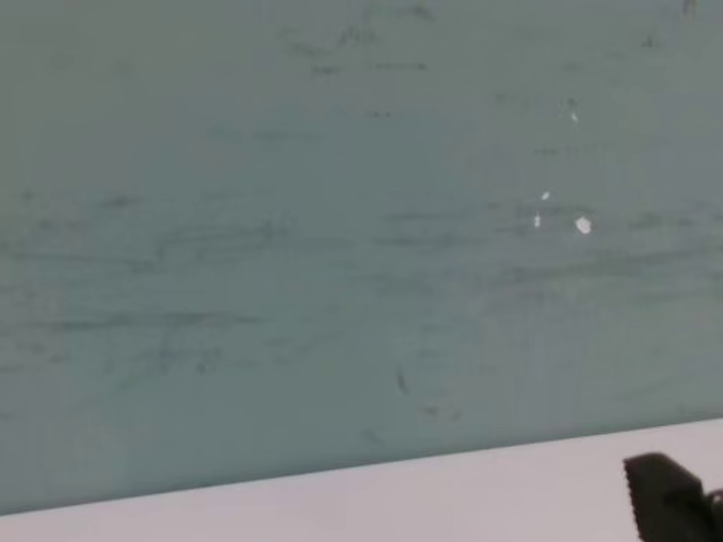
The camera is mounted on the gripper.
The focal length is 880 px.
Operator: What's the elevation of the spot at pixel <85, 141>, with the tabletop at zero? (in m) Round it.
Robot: 0.19 m
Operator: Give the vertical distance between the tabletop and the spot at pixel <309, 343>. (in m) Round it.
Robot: 0.07 m
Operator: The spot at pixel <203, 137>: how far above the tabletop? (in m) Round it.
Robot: 0.19 m
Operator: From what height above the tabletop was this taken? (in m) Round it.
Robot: 0.21 m
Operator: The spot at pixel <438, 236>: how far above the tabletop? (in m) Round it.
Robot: 0.13 m
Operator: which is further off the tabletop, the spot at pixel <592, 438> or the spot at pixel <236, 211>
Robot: the spot at pixel <236, 211>
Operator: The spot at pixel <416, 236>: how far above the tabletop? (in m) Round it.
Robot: 0.13 m
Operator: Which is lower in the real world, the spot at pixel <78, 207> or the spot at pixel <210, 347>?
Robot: the spot at pixel <210, 347>
